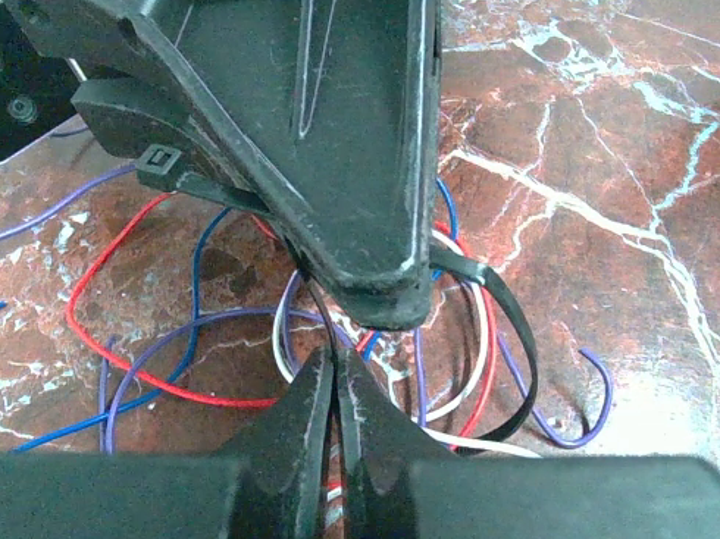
Query: Please compute the straight-line distance between the point at (262, 319) and the point at (373, 262). Measure in inches. Answer in JSON.
Result: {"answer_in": 4}
Query: Which of the point at (72, 143) and the point at (228, 118) is the camera farther from? Answer in JSON.
Result: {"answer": "point at (72, 143)"}
Query: what is distance of the point at (373, 262) to the camera
Measure in inches. Answer in JSON.
Result: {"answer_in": 4}
Query: What is the Euclidean distance between the point at (244, 152) and the point at (72, 143) (inches)? Answer in JSON.
Result: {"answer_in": 6}
Query: Of the two, the point at (47, 372) and the point at (244, 152), which is closest to the camera? Answer in JSON.
Result: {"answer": "point at (244, 152)"}
Query: How far off is the point at (228, 118) from the point at (347, 68) (inches)? Answer in JSON.
Result: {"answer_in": 1}
Query: Along the viewing direction, how far away is the point at (262, 319) (inches)? Answer in JSON.
Result: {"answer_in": 7}
Query: Quick one: depth of the point at (347, 68) (inches)? Answer in JSON.
Result: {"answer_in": 5}
